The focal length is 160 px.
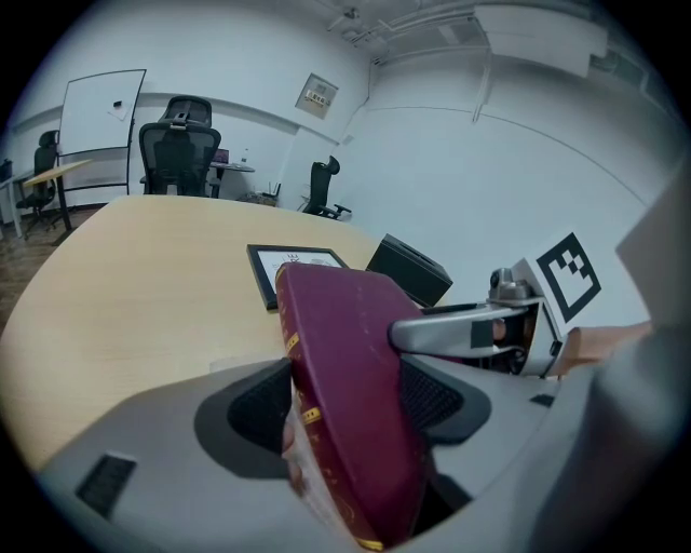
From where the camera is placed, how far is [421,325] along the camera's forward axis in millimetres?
106

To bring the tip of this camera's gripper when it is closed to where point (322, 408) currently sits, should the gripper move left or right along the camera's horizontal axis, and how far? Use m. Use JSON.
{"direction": "left", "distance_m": 0.020}

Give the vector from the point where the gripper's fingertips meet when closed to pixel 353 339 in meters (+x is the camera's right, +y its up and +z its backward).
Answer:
(-0.002, 0.010, -0.001)

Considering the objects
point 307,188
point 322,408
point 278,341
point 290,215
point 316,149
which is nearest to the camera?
point 322,408

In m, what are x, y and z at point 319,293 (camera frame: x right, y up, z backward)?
(-0.022, -0.012, -0.132)

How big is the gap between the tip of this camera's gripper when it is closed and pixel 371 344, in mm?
13

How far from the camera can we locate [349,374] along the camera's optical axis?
90 mm

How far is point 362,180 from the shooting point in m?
1.871

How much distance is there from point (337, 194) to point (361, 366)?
2.489m

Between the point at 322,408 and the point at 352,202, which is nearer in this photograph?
the point at 322,408

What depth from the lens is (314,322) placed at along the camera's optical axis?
0.357 ft

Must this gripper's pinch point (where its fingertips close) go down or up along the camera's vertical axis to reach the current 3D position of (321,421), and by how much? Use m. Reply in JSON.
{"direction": "down", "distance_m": 0.021}

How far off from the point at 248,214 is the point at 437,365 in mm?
531

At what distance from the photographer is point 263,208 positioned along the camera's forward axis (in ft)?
1.625

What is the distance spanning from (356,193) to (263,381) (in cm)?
221.9

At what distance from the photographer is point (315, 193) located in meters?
1.593

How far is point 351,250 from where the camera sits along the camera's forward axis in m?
0.498

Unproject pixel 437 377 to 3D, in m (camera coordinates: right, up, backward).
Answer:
(0.043, -0.046, -0.063)

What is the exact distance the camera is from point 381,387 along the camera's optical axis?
9.4cm

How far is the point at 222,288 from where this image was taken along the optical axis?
0.627ft

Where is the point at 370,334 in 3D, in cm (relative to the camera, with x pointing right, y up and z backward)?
(2.0, -4.3, -12.1)

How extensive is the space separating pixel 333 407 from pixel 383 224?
5.942ft

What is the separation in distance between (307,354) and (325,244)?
388 mm

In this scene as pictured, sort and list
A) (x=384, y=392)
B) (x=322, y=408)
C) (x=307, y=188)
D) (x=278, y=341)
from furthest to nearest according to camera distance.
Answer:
(x=307, y=188) → (x=278, y=341) → (x=384, y=392) → (x=322, y=408)

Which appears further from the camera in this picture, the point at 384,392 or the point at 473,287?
the point at 473,287

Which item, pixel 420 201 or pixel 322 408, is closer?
pixel 322 408

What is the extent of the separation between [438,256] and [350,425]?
150.5cm
